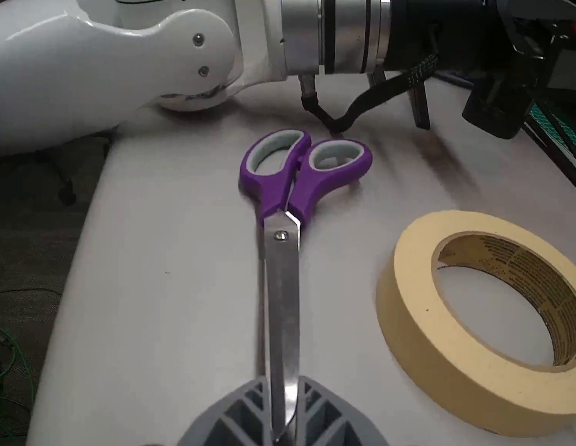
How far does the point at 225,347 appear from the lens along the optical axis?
148 mm

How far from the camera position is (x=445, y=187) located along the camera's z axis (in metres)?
0.268

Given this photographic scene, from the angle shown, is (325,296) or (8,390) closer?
(325,296)

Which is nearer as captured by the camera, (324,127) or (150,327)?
(150,327)

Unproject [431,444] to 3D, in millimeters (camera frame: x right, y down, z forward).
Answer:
(55, 83, 128)

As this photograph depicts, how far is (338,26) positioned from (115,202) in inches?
6.45

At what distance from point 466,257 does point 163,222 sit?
16.4 cm

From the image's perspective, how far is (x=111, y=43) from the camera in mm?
204

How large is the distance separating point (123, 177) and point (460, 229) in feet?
0.620

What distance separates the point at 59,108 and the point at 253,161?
0.119m

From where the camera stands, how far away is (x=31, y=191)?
1487mm

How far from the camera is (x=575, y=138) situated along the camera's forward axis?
40.6 cm

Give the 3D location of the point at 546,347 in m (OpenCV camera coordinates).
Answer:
(0.131, 0.059, 0.172)

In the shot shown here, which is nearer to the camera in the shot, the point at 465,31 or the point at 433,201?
the point at 465,31

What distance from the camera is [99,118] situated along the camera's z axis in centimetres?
23.3

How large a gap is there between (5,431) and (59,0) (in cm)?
107.5

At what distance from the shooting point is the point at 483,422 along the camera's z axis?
130 millimetres

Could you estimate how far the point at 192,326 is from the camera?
0.153 m

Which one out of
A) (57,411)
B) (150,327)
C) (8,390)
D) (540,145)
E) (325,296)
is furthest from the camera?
(8,390)

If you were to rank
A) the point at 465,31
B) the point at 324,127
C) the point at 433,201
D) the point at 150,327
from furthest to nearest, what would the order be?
the point at 324,127, the point at 433,201, the point at 465,31, the point at 150,327

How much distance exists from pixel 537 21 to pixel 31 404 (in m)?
1.229

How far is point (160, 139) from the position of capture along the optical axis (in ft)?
0.857

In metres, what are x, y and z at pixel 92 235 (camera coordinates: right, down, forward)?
(-0.100, 0.004, 0.187)
